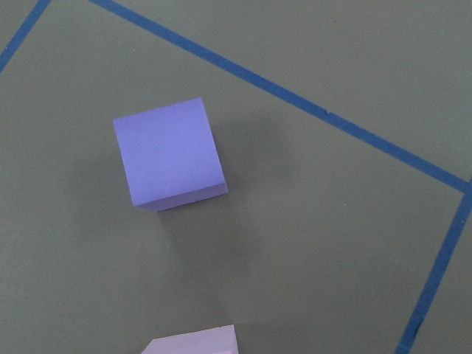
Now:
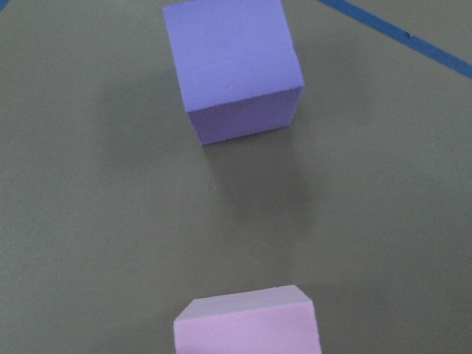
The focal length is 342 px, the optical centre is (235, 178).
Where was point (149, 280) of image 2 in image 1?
[116, 325]
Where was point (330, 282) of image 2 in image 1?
[261, 321]
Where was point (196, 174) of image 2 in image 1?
[152, 235]
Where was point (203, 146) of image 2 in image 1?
[158, 212]
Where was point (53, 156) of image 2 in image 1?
[34, 224]
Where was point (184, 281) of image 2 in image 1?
[145, 324]
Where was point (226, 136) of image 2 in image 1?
[175, 206]
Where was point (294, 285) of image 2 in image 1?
[232, 326]
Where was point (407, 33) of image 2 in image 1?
[325, 110]
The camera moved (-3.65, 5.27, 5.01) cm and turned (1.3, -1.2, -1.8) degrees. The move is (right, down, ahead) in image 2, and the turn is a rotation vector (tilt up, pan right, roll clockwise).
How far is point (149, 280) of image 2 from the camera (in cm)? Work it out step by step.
In image 1: (116, 325)
Lens distortion: small
With the camera's turn undone = (116, 325) rotated by (-1.3, 1.2, 1.8) degrees = (118, 329)
Disparity in y = 329 - 280 = 49 px
Pixels from centre = 329 - 178 = 151 px
Depth = (focal length × move down - pixels from centre × move ahead) / disparity = (342 × 5.27 - 151 × 5.01) / 49 = (1802.34 - 756.51) / 49 = 1045.83 / 49 = 21.3 cm
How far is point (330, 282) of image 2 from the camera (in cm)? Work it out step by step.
In image 1: (261, 321)
Lens distortion: small
With the camera's turn undone = (261, 321) rotated by (-1.3, 1.2, 1.8) degrees = (264, 331)
Disparity in x = 264 - 330 = -66 px
Pixels from centre = 264 - 235 = 29 px
Depth = (focal length × move right - pixels from centre × move ahead) / disparity = (342 × (-3.65) - 29 × 5.01) / (-66) = (-1248.3 - 145.29) / (-66) = -1393.59 / (-66) = 21.1 cm
